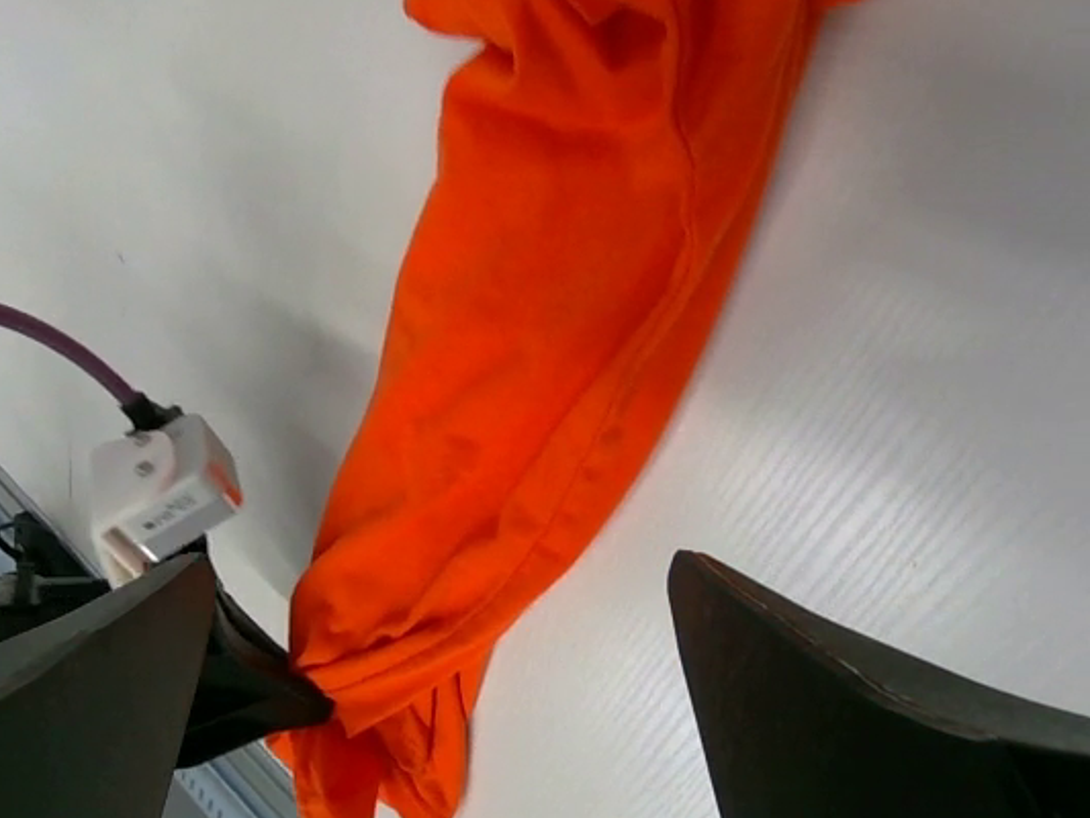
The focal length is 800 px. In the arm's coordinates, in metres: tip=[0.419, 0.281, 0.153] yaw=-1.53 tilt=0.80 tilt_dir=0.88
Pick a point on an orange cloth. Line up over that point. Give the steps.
Orange cloth: at (614, 117)
Where the gripper would land: (712, 397)
Gap right in the image ≈ -0.029 m
Gap up in the image ≈ 0.081 m
Image right, in the arm's axes = (cos(yaw), sin(yaw)) = (cos(-1.53), sin(-1.53)) = (0.041, -0.999)
Image up, in the arm's axes = (-sin(yaw), cos(yaw)) = (0.999, 0.041)
Move = gap right × image right + gap up × image up = -0.029 × (0.041, -0.999) + 0.081 × (0.999, 0.041) = (0.080, 0.032) m
New position = tip + move = (0.419, 0.281) + (0.080, 0.032) = (0.499, 0.313) m
Length of the move = √(0.080² + 0.032²) = 0.086 m
Lined up already (within 0.02 m)? 0.086 ≥ 0.02, so no
